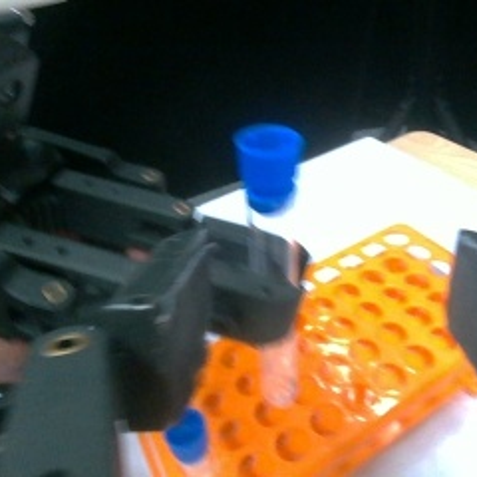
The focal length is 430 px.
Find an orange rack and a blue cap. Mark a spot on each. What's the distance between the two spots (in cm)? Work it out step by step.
Orange rack: pixel (386, 368), depth ≈ 25.4 cm
Blue cap: pixel (269, 144), depth ≈ 11.2 cm
Difference across the image ≈ 11.9 cm
Depth difference = 25.4 - 11.2 = 14.2 cm
Total distance = √(difference across the image² + depth difference²) = √(11.9² + 14.2²) = 18.5 cm
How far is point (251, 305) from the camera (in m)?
0.125
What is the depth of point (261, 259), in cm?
12.8
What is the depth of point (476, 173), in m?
0.518
